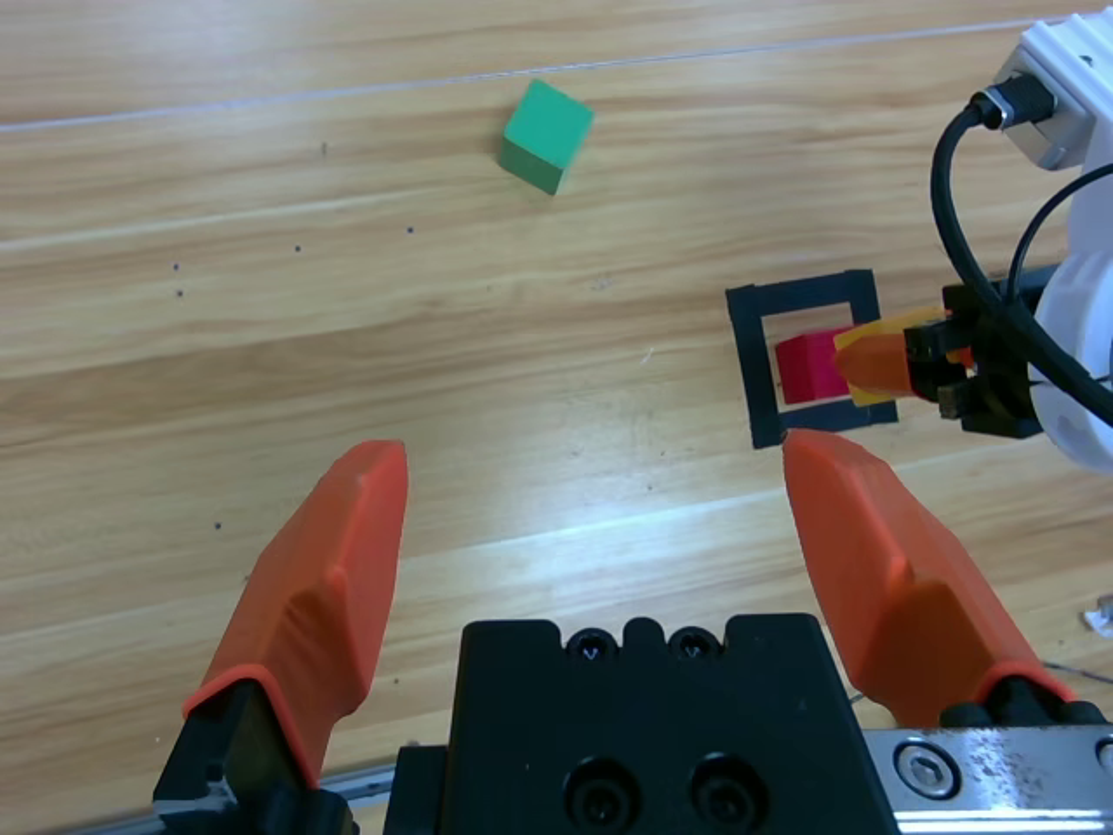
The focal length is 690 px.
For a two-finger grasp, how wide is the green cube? 4.1 centimeters.
